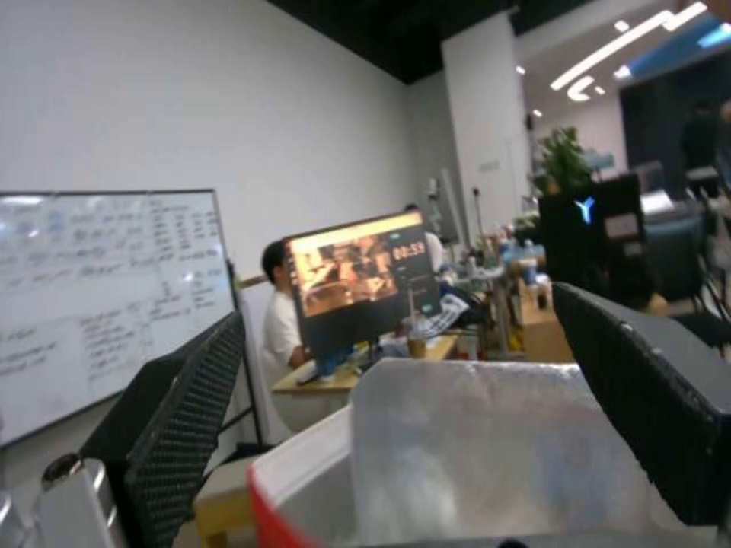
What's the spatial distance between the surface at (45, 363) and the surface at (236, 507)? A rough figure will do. About 1.1 m
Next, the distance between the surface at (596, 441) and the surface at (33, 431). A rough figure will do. About 2.3 m
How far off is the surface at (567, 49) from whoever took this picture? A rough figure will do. About 5.1 m
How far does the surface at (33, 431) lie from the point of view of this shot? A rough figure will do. About 1.7 m
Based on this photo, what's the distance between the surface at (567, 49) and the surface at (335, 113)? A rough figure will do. About 3.4 m
